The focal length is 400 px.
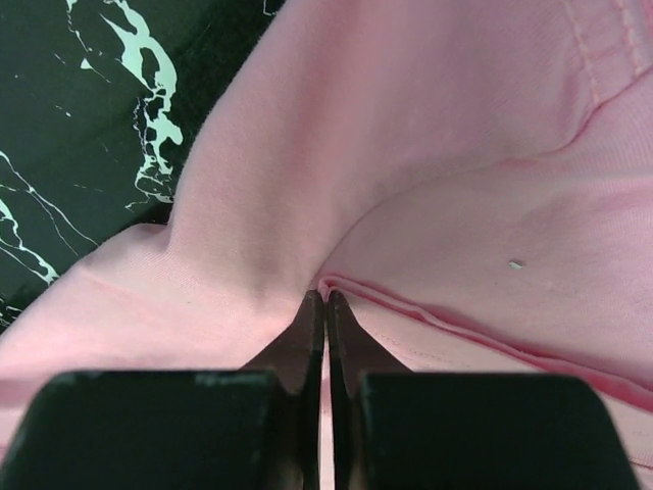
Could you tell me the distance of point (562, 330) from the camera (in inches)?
5.23

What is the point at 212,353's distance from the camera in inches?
7.51

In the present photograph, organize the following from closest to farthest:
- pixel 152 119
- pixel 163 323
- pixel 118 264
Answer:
1. pixel 152 119
2. pixel 118 264
3. pixel 163 323

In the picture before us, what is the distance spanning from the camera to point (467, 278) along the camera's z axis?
5.06 inches

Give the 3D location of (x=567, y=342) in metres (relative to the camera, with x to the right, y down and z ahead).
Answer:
(0.081, 0.032, 0.136)

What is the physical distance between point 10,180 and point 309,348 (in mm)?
158

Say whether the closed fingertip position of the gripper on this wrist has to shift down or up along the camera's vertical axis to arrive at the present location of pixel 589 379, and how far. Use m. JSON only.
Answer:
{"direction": "down", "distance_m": 0.027}

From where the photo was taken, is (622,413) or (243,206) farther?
(622,413)

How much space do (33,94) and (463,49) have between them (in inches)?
5.62

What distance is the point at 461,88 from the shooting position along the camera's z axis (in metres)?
0.09

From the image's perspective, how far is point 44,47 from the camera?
0.13 m

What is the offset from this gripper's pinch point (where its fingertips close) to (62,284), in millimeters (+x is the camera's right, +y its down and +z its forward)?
(-123, -3, 35)

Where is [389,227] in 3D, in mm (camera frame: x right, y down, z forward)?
(18, -7, 123)

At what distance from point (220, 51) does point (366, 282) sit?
0.277 feet

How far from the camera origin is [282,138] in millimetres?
108

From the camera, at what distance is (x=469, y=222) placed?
11.7cm

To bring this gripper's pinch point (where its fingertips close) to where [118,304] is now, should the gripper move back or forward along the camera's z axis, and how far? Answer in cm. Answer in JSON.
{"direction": "forward", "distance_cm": 3.1}

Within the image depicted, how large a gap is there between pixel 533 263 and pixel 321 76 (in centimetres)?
8.2

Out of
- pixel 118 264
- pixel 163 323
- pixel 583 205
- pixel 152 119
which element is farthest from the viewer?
pixel 163 323

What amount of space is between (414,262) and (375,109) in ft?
0.17

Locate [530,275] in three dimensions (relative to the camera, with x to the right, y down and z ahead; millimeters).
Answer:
(62, 8, 123)

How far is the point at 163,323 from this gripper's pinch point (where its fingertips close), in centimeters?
8.3

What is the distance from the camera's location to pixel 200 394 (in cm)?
3.3

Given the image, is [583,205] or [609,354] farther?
[609,354]

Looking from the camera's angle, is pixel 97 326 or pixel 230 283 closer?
pixel 230 283

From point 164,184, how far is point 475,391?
5.53 inches

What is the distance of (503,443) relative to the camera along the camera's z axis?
0.099ft
